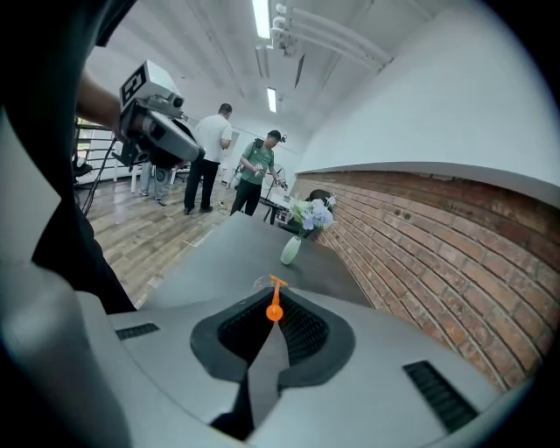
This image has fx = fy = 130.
Prompt: Could you figure out which of the surface at (292, 100) and the surface at (360, 124) is farther away?
Response: The surface at (292, 100)

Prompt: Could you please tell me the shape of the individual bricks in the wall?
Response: Rectangular

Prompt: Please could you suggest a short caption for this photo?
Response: Gripper at work in a busy room

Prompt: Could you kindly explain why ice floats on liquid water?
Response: Ice floats because water expands as it freezes, making ice less dense than liquid water.

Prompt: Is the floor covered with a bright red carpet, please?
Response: No, the floor has a wood-plank look.

Prompt: Seen from the camera, which is farther off, the spot at (275, 299) or the surface at (364, 241)?
Response: The surface at (364, 241)

